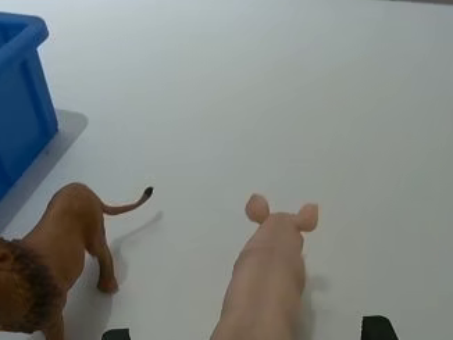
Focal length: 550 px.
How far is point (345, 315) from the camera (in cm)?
24.2
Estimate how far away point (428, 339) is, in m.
0.23
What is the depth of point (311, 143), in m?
0.33
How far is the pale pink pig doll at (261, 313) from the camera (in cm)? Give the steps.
Actual span ~ 2.8 cm
Edges: (222, 304), (299, 322)
Span in the image = sqrt((299 - 222)**2 + (322 - 304)**2) = 79 px
Distance from the camera = focal length * actual span / span in the image = 550 * 2.8 / 79 = 19.5 cm
